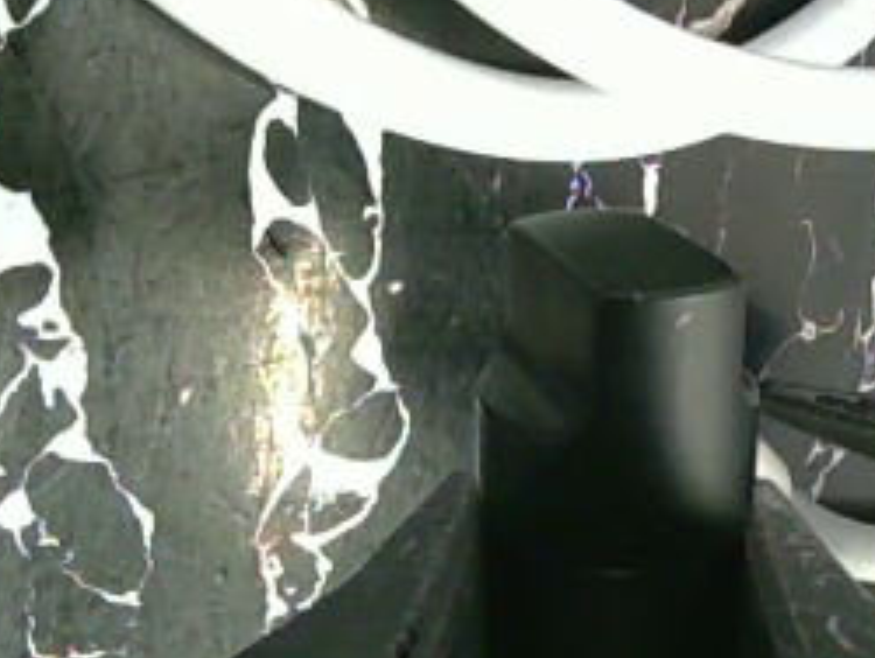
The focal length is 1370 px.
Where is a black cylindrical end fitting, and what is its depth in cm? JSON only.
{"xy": [614, 393], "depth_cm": 11.3}
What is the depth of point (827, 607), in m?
0.10
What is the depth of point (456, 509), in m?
0.13
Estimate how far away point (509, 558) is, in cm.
12.2
